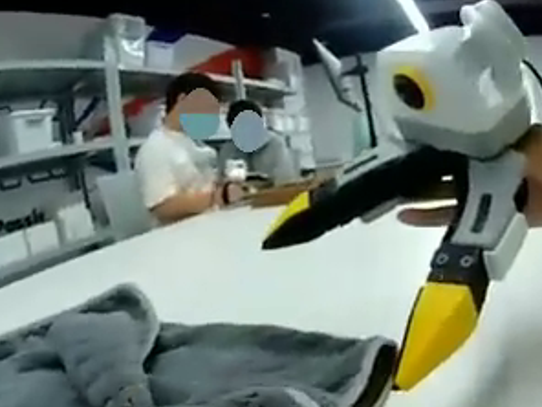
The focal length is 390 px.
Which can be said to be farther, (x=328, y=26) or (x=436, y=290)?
(x=328, y=26)

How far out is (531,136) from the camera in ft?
0.613

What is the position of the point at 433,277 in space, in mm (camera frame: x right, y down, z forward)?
(71, 31, 158)

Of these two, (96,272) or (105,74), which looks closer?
(96,272)

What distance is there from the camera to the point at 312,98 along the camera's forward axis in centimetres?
585.6

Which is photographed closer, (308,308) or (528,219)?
(528,219)

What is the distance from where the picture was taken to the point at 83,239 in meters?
2.258

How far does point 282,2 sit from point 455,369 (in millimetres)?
4640

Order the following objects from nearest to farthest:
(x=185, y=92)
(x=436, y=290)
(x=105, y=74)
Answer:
(x=436, y=290), (x=185, y=92), (x=105, y=74)

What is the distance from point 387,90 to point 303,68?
6.047 m

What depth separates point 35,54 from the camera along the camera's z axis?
253.3 centimetres

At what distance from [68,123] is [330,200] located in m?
3.076

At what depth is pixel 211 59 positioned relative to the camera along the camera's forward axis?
14.924 feet

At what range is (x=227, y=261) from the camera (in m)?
0.594

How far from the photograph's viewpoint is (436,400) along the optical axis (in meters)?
0.169

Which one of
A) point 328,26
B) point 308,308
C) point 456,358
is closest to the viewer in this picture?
point 456,358

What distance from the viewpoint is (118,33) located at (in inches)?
101.81

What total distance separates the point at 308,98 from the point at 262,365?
19.493 ft

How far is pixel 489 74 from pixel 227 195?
1456 mm

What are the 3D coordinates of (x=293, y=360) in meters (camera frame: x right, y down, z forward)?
(0.014, 0.097, 0.227)

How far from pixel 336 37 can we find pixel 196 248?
17.592 ft

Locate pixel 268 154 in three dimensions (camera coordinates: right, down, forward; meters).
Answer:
(-0.017, -0.265, 2.102)

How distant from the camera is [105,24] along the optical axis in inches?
102.02
